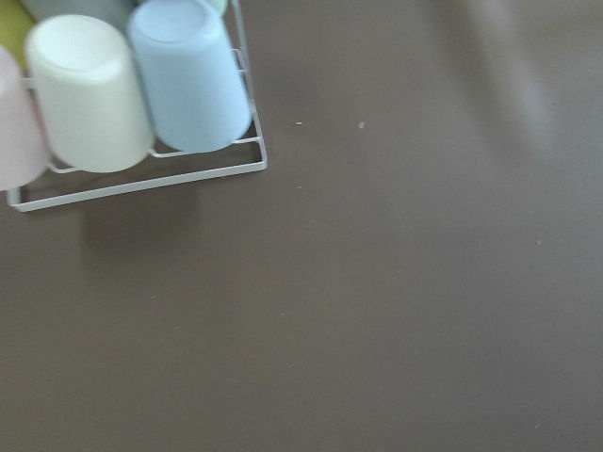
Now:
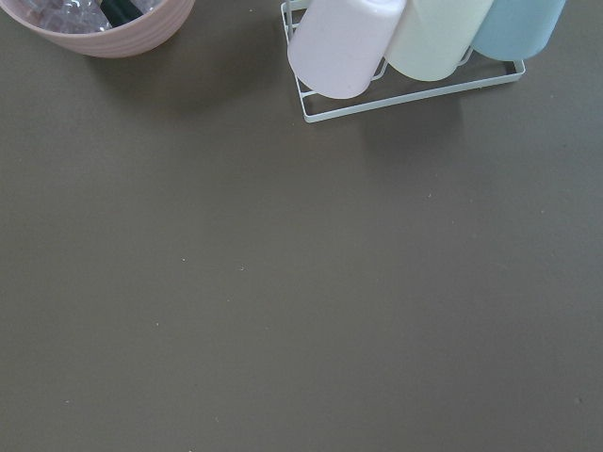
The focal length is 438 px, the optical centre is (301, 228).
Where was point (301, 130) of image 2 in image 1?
[14, 220]
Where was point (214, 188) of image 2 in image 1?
out of view
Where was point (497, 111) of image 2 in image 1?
[238, 202]
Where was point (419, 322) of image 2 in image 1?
out of view
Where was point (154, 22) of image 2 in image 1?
out of view
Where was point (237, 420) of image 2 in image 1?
out of view
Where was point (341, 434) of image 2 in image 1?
out of view
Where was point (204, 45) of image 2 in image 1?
out of view
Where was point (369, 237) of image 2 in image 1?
[70, 349]
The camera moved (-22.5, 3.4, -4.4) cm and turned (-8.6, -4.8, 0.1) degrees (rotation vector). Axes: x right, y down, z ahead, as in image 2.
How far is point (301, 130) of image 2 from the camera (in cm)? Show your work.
Same point in image 1: (14, 220)
Lens distortion: small
Corrected for the turn = (14, 220) rotated by (8.6, 4.8, -0.1) degrees = (60, 156)
Parallax in x = 60 - 301 = -241 px
Pixels from centre = 60 - 301 = -241 px
Depth = (focal length · move right - pixels from centre · move ahead) / parallax = (438 · (-22.5) - (-241) · (-4.4)) / (-241) = (-9855 - 1060.4) / (-241) = -10915.4 / (-241) = 45.3 cm
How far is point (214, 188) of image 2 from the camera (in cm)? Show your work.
Same point in image 1: out of view, so can't triangulate
Depth by eye ≈ 43.9 cm
